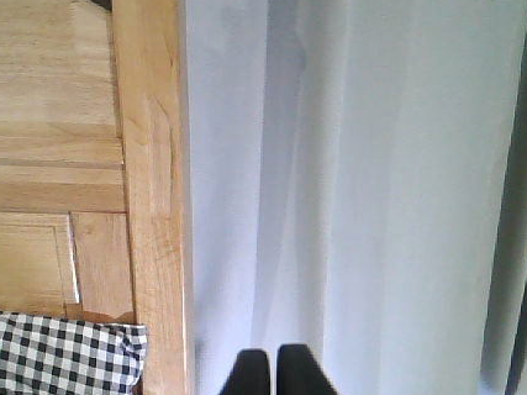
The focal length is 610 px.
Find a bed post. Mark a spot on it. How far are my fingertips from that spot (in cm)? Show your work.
Where the fingertips would meet: pixel (272, 389), depth ≈ 12.0 cm
Bed post: pixel (151, 80), depth ≈ 62.2 cm
Ahead = object depth − fingertip depth = 62.2 − 12.0 = 50.2 cm
Right of the fingertips ≈ -12.2 cm
Down from the fingertips ≈ -18.8 cm
Distance = √(ahead² + right² + down²) = √(50.2² + (-12.2)² + (-18.8)²) = 55.0 cm
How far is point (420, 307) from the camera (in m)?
0.832
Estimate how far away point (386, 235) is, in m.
0.803
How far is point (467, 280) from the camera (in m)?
0.812
